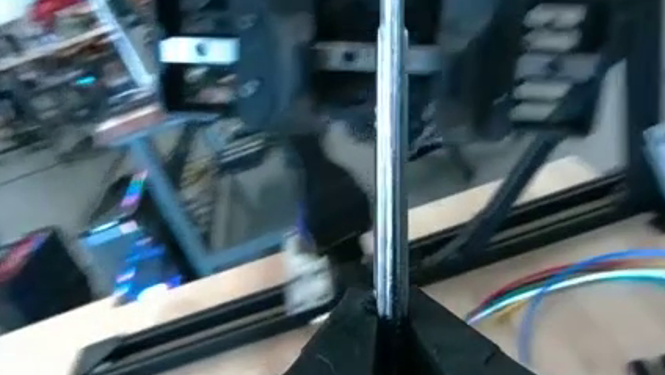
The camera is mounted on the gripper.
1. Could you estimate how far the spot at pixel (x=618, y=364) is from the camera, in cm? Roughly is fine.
43 cm.
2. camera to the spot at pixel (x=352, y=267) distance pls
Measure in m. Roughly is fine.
0.60 m.
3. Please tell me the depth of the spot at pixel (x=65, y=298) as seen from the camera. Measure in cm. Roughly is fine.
229 cm.
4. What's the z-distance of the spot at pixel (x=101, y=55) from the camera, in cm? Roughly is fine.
472 cm.
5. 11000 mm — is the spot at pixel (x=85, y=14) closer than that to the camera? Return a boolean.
True
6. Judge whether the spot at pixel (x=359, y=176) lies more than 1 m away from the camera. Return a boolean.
False
